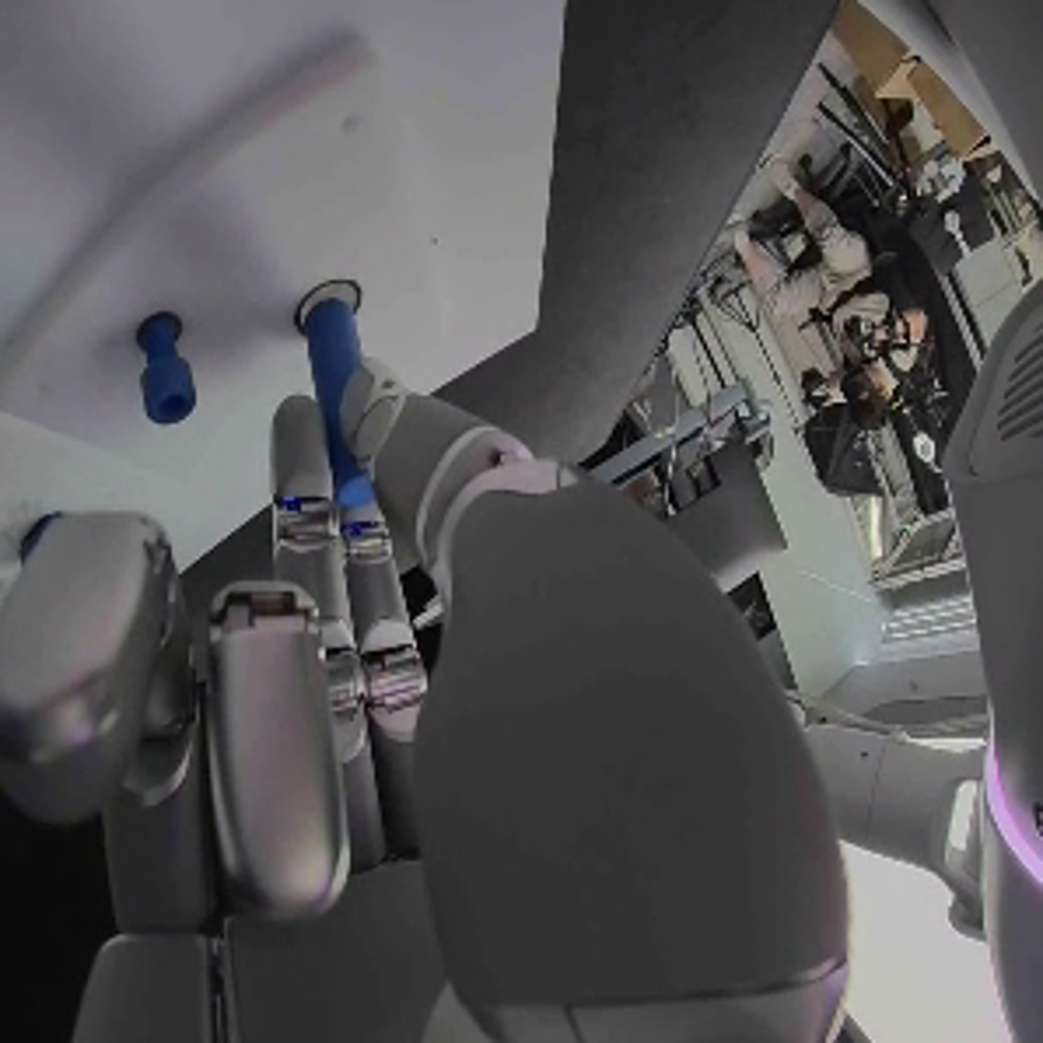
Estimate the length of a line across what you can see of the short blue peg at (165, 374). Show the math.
True size ~ 2.4 cm
Edge pixels: (158, 312), (172, 424)
Size in pixels = sqrt((172 - 158)**2 + (424 - 312)**2) = 113 px
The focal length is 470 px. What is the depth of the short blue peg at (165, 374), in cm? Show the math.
Depth = focal length * true size / size in pixels = 470 * 2.4 / 113 = 10.0 cm
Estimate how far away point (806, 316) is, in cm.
220.6
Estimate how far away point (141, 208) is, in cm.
7.4
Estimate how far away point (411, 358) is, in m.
0.196
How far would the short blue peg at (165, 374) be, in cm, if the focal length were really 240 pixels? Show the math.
Depth = focal length * true size / size in pixels = 240 * 2.4 / 113 = 5.1 cm
